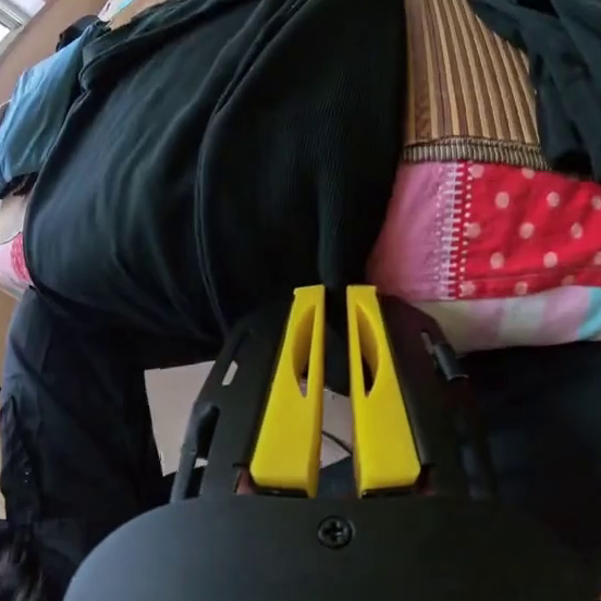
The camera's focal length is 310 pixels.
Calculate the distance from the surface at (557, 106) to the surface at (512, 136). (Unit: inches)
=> I'd say 1.4 inches.
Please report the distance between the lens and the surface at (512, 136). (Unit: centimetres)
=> 13.0 centimetres from the camera.
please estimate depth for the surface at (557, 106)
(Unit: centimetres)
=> Its depth is about 11.1 centimetres.
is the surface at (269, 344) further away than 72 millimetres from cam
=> yes
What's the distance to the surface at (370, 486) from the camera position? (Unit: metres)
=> I'd estimate 0.057 metres.
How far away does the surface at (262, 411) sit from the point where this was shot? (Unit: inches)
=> The depth is 2.9 inches.
